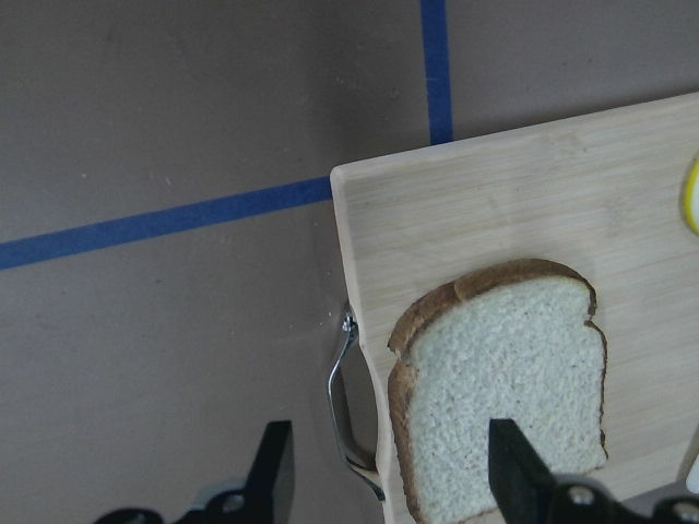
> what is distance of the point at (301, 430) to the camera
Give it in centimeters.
It's about 25.0 cm away.
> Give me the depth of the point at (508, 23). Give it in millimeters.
The camera is 195 mm from the point at (508, 23).
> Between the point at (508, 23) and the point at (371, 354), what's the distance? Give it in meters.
0.145 m
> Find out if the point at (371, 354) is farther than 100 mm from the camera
Yes
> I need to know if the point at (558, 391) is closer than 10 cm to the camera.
No
